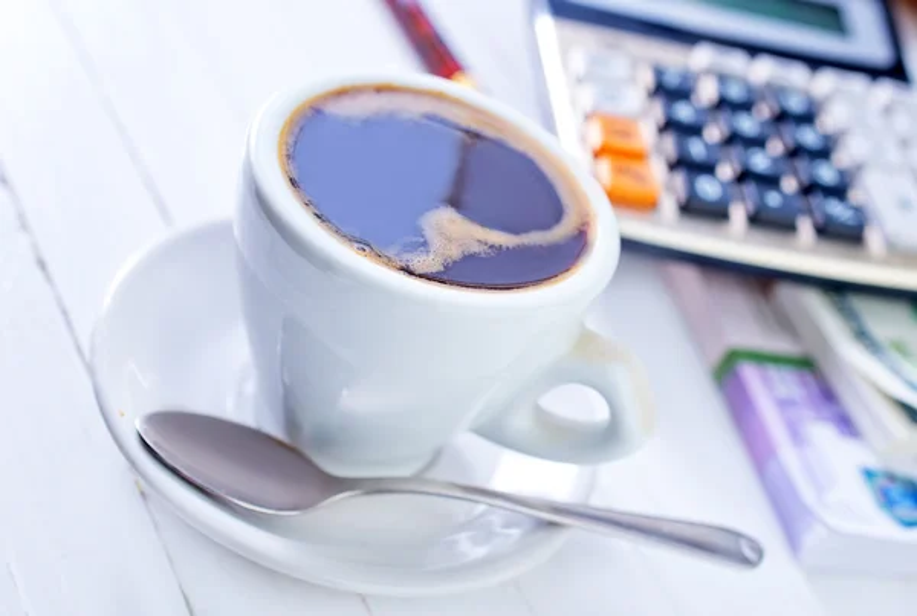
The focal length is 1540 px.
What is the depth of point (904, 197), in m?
0.426
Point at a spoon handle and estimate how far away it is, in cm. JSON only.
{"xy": [587, 517], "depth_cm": 32.0}
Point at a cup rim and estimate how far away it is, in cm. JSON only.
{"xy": [393, 278], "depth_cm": 28.0}
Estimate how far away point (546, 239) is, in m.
0.310
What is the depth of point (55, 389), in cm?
31.7
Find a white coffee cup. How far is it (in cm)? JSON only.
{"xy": [419, 332], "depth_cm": 28.4}
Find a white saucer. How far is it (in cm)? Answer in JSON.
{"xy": [330, 543], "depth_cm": 30.9}
